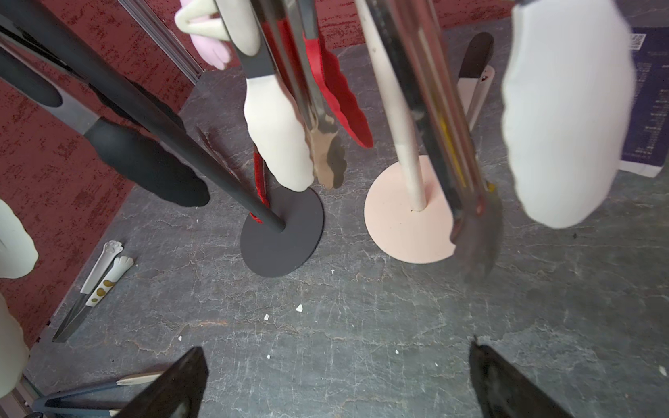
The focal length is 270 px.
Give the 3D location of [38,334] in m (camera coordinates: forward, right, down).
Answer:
(0.572, -0.625, 0.248)

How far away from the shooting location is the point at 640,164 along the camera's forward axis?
265mm

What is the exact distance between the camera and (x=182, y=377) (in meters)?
0.082

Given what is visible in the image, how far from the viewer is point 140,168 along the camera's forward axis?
0.205m

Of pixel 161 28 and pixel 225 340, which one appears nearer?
pixel 225 340

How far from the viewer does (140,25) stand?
665 millimetres

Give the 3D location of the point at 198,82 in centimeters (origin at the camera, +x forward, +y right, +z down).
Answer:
(73.0, -36.6, -31.6)

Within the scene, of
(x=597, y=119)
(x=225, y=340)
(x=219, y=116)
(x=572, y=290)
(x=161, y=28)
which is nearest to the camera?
(x=597, y=119)

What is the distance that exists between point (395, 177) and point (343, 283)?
0.490 ft

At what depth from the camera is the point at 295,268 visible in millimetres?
368

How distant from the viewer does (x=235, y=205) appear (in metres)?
0.467

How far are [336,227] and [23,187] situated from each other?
62.9 centimetres

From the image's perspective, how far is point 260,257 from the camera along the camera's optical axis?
1.302 feet

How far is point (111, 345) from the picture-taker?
0.433 metres

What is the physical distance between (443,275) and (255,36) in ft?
0.894

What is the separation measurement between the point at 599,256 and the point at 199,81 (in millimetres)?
851

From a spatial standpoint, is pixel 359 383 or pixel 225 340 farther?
pixel 225 340

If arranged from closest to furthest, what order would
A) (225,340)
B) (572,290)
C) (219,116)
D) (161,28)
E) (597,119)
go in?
(597,119) → (572,290) → (225,340) → (219,116) → (161,28)

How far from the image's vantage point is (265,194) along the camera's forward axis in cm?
44.9

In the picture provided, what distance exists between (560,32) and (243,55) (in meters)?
0.128

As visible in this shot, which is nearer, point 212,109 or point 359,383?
point 359,383

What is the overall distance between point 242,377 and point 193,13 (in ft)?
1.140

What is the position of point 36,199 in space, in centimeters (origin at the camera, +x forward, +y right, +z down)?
(54.6, -59.9, -1.8)
